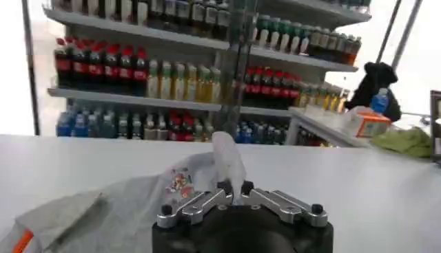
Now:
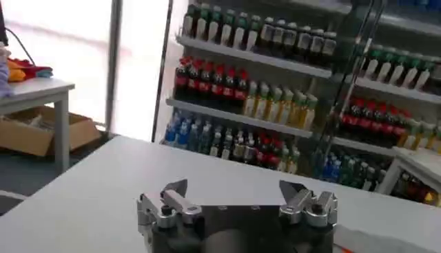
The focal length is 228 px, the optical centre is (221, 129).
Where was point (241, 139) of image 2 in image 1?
[151, 123]
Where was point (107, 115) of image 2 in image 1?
out of view
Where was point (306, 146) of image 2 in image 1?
[218, 119]
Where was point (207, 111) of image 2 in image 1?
[104, 98]
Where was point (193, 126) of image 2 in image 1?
[91, 117]
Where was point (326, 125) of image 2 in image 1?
[232, 96]
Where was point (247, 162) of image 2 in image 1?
hidden
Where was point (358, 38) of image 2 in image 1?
[245, 8]
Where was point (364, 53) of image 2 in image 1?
[253, 23]
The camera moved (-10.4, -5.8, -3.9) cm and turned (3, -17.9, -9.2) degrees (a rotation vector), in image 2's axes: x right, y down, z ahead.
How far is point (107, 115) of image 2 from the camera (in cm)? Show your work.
Match in image 1: out of view, so can't triangulate
Depth ~ 211.6 cm
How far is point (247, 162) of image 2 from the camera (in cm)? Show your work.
Match in image 1: hidden, so can't triangulate
Depth ~ 144.1 cm
